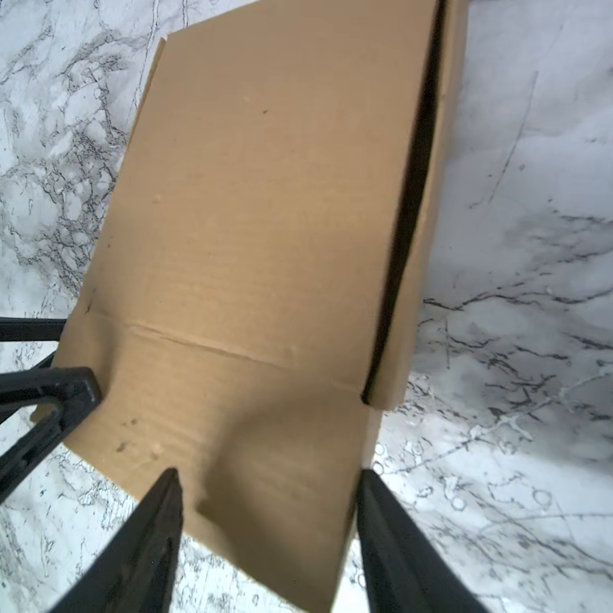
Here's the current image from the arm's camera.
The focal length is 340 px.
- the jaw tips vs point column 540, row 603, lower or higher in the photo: Higher.
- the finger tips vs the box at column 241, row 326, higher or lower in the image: Lower.
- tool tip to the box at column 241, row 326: 4.5 cm.
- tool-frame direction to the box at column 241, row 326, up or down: Up.
